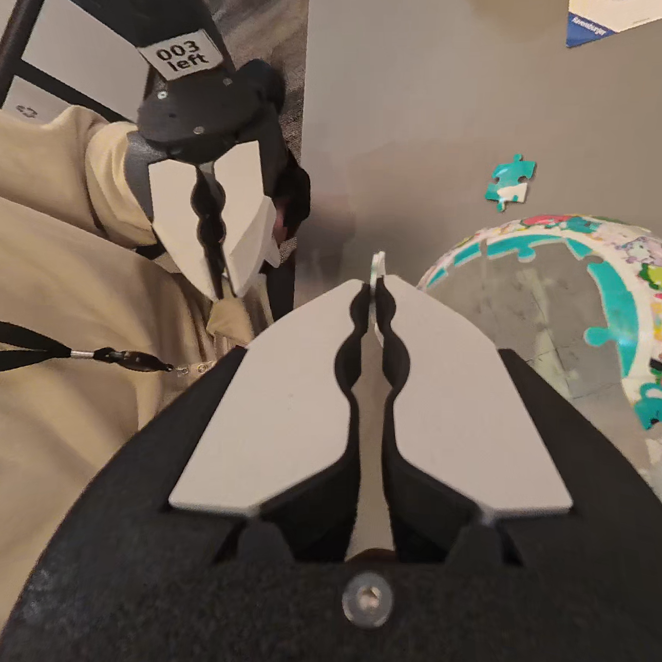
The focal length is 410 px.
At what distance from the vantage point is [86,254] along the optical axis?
15.35 inches

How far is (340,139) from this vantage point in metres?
0.38

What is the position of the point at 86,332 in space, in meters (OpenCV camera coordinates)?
(-0.206, -0.001, 0.382)

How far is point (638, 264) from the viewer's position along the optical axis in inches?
4.47

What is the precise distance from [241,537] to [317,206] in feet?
1.17

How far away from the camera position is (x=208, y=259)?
0.694ft

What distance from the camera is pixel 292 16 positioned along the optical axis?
174.0cm

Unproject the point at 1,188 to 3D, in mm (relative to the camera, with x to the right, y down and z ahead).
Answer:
(-288, -129, 396)

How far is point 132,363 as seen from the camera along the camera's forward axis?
0.38 m

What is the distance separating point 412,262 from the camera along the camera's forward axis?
305 mm

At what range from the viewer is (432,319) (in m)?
0.10

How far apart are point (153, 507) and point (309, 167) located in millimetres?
386

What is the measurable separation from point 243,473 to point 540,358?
0.301 ft

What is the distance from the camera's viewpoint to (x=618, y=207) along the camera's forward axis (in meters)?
0.22

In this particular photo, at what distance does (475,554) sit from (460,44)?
0.37m

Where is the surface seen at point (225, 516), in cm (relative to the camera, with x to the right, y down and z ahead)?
(-1.5, 2.7, 6.5)
